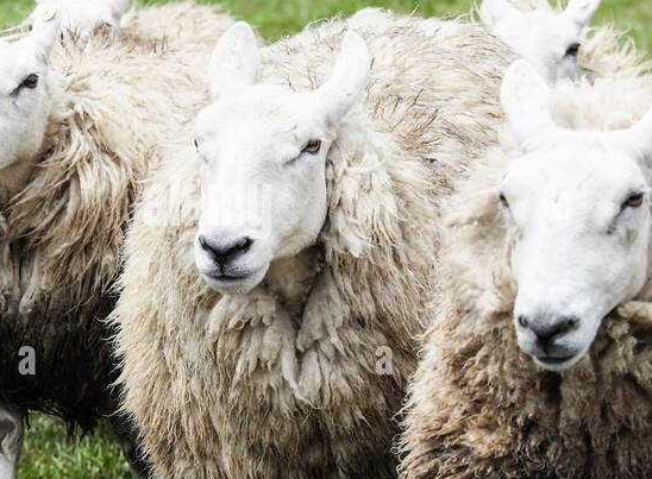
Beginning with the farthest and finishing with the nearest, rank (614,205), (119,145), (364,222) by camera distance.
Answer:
1. (119,145)
2. (364,222)
3. (614,205)

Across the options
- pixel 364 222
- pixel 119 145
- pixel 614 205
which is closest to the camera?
pixel 614 205

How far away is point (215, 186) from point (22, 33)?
2.14m

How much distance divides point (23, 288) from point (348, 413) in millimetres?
1606

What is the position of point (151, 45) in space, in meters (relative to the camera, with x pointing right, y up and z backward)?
(-0.72, 0.80, -6.47)

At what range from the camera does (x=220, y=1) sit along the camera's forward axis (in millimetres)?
13197

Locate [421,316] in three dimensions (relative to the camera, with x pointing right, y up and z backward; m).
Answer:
(0.27, -0.22, -4.54)

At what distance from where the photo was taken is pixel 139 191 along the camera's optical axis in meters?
5.61

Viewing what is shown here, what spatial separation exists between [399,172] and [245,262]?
0.78 metres

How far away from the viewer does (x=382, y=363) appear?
177 inches

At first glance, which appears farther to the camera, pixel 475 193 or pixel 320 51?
pixel 320 51

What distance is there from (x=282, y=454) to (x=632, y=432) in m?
1.17

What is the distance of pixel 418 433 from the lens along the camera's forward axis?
4.00m

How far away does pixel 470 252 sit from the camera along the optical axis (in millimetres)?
3907

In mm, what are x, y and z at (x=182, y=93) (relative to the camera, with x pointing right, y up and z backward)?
(-546, 557, -6008)

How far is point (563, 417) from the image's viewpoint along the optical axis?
3.74 meters

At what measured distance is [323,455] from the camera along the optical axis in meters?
4.53

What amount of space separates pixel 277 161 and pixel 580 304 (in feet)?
3.62

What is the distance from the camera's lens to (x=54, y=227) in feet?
18.0

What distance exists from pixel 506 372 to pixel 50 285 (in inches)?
86.6

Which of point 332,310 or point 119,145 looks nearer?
point 332,310

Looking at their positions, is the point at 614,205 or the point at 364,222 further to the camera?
the point at 364,222

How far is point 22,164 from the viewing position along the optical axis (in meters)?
5.49
